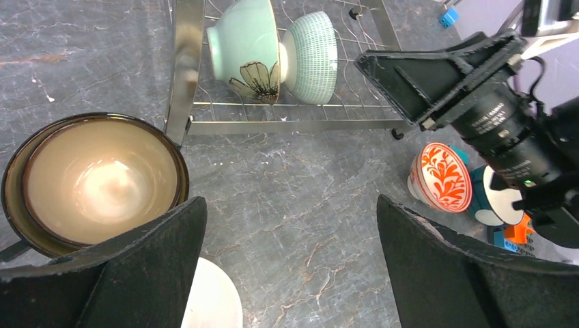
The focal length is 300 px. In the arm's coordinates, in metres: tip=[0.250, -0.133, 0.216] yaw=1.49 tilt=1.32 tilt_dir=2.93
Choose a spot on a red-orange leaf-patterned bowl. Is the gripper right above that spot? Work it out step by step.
Red-orange leaf-patterned bowl: pixel (439, 178)
Where the gripper would land: (207, 250)
Error right in the image ≈ 0.374 m
Error up in the image ≈ 0.136 m
Image right, in the arm's axes = (cos(yaw), sin(yaw)) = (cos(1.49), sin(1.49)) = (0.081, 0.997)
Image up, in the arm's axes = (-sin(yaw), cos(yaw)) = (-0.997, 0.081)
Move = error right · image right + error up · image up = 0.374 · (0.081, 0.997) + 0.136 · (-0.997, 0.081) = (-0.105, 0.384) m
Target = tip + move = (0.250, -0.133) + (-0.105, 0.384) = (0.145, 0.251) m
Length of the move = √((-0.105)² + 0.384²) = 0.398 m
Lined up (within 0.02 m)? 0.398 ≥ 0.02, so no
